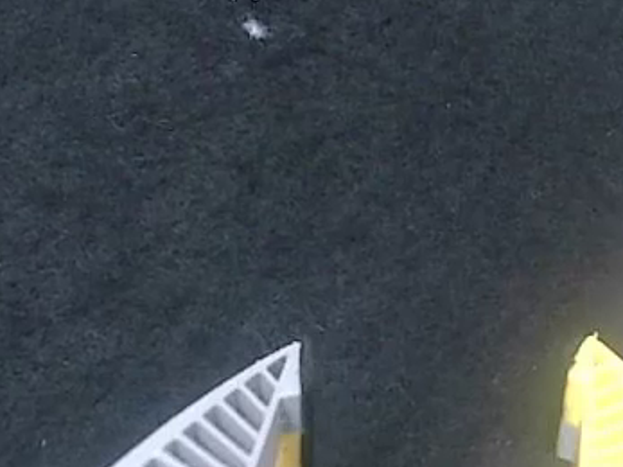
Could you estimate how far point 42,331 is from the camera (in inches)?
7.11

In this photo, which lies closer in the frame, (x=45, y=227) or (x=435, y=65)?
(x=45, y=227)

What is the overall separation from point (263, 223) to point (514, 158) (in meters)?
0.073

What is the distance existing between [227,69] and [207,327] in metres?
0.074

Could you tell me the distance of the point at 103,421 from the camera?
0.173 m

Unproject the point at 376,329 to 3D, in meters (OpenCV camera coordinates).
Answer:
(0.015, 0.023, 0.191)

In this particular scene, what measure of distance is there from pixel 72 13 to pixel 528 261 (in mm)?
135

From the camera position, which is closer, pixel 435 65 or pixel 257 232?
pixel 257 232

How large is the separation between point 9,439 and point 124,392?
2.3cm

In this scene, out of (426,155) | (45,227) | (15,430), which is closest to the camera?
(15,430)

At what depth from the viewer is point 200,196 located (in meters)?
0.202

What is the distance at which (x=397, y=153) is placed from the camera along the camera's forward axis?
0.710 ft

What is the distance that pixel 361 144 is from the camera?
21.6 centimetres

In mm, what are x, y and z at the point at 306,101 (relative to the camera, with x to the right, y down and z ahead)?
(-1, -35, 220)

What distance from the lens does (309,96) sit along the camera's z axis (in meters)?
0.221

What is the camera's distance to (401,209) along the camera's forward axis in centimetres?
20.8

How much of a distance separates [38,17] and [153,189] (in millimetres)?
58

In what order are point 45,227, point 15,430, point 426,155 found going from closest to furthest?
1. point 15,430
2. point 45,227
3. point 426,155

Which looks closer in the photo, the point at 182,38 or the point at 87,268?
the point at 87,268

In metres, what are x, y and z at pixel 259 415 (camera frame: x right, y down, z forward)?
(-0.007, 0.025, 0.114)

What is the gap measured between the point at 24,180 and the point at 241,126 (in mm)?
53

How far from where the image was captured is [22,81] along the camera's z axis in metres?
0.210

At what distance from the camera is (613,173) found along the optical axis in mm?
224
